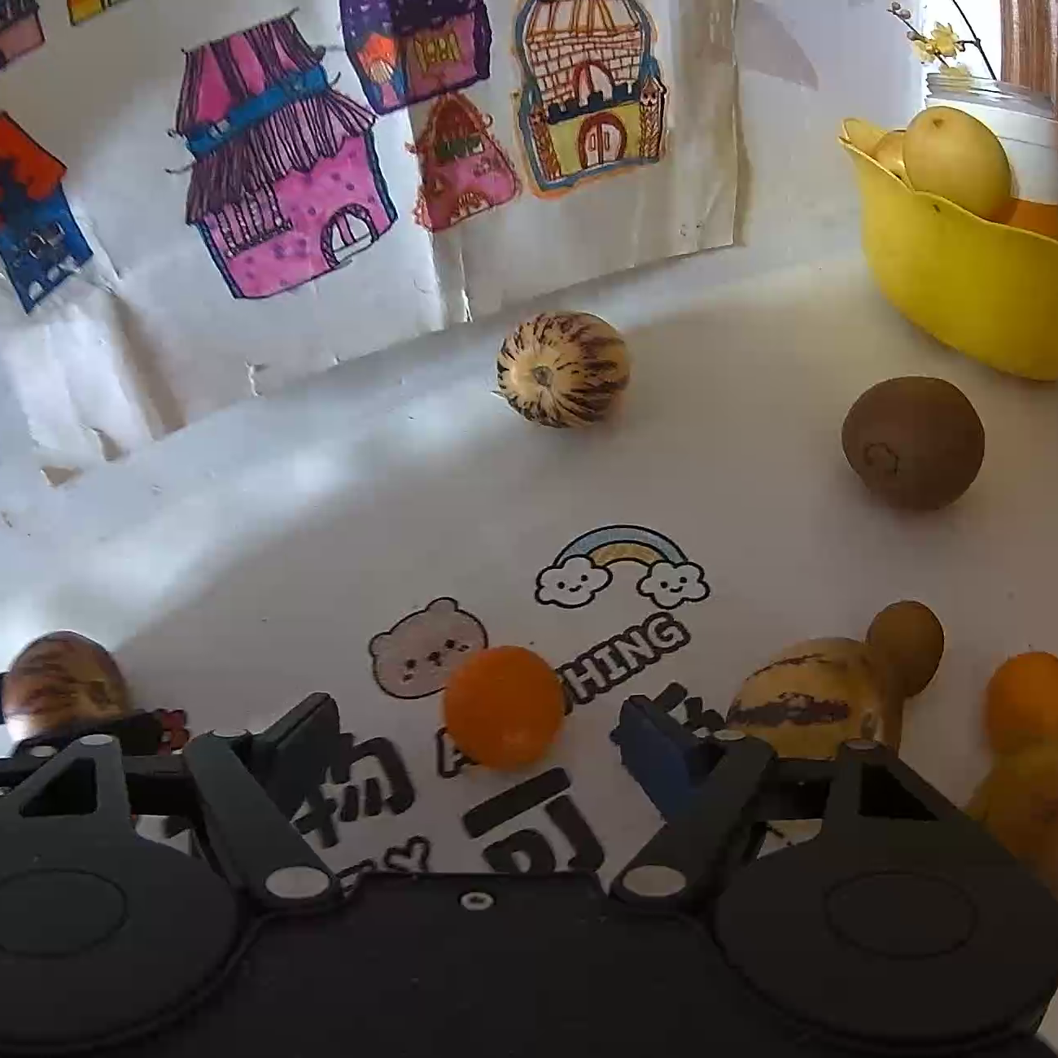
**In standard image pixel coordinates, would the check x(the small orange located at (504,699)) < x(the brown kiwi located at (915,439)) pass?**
yes

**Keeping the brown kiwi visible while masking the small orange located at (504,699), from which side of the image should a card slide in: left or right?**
left

